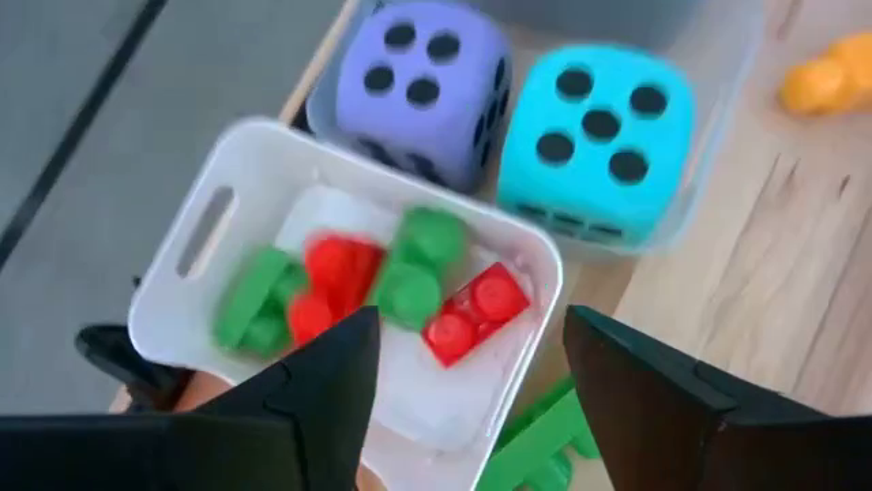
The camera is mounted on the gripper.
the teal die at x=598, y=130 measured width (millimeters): 79
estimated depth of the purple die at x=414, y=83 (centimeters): 21.9
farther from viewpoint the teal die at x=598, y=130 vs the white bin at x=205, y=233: white bin
